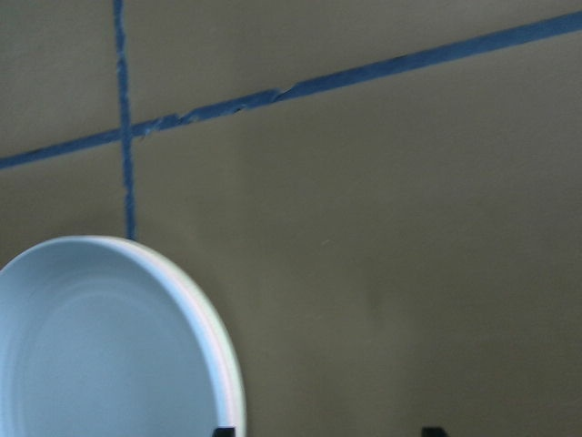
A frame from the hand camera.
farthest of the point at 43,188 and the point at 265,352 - the point at 43,188
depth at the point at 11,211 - 0.360 m
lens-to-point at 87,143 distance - 0.334 m
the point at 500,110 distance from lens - 0.233 m
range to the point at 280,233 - 0.273 m
